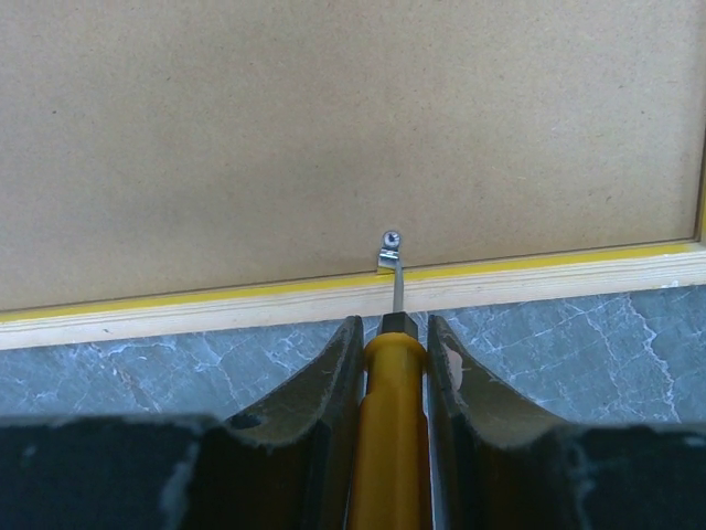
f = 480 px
1. Find the depth of the screwdriver near (392,441). Give it in inches. Format: JSON
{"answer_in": 3.9}
2. Find the depth of the clip near (392,250). Give it in inches. Format: JSON
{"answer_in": 7.8}
3. Find the depth of the spot at (567,73). Give it in inches. Format: JSON
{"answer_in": 6.1}
4. Find the depth of the spot at (293,141). Give it in inches. Format: JSON
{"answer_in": 7.3}
5. Find the depth of the spot at (158,82). Give it in inches. Format: JSON
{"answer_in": 7.3}
6. Find the depth of the spot at (365,59). Give it in inches. Format: JSON
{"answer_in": 6.6}
7. how much further back is the spot at (424,72) compared to the spot at (354,389)
Give it in inches. Format: JSON
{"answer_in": 2.0}
